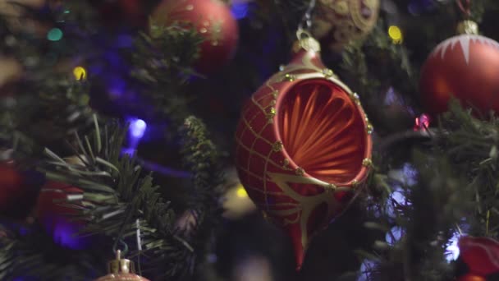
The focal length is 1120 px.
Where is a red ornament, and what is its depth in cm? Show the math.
Location: (303, 147)
Endpoints: (298, 267), (309, 39)
Span in the image = sqrt((309 - 298)^2 + (267 - 39)^2) = 228 px
Actual span ≈ 12.5 cm
Depth = focal length * actual span / span in the image = 1120 * 12.5 / 228 = 61.4 cm
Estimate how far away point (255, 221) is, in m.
0.774
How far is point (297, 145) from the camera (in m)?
0.619
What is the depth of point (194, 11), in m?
0.688
